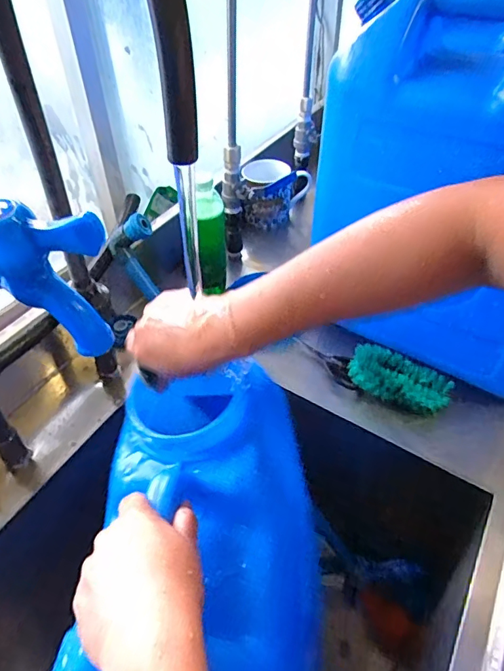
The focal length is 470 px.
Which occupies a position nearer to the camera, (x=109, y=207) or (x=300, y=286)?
(x=300, y=286)

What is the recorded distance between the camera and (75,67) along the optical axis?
59.3cm

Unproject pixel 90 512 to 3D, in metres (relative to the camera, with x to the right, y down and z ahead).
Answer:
(-0.244, 0.262, 0.721)

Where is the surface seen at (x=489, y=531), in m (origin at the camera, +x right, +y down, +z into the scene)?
(0.236, 0.193, 0.498)

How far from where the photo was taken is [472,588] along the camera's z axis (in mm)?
471

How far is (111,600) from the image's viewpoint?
11.73 inches

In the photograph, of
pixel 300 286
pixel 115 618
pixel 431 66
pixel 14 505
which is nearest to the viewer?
pixel 115 618

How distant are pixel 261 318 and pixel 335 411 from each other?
277mm

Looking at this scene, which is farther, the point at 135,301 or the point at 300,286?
the point at 135,301

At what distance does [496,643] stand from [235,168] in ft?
2.022

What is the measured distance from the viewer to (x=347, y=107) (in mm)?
454

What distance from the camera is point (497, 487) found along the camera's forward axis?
20.98 inches

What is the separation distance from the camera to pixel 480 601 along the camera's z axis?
464 millimetres

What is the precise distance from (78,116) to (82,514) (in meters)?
0.589

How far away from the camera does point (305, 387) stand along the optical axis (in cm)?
62.1

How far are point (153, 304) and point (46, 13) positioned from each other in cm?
42.2

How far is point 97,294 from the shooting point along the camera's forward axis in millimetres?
539

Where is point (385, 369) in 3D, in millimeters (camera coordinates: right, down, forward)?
(164, 39, 592)

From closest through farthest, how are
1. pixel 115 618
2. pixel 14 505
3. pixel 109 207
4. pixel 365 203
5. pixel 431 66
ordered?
pixel 115 618 → pixel 431 66 → pixel 365 203 → pixel 14 505 → pixel 109 207

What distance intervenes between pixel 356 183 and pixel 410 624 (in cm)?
63.9

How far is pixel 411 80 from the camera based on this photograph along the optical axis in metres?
0.421

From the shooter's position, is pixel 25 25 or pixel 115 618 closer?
pixel 115 618

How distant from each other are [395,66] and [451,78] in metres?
0.055
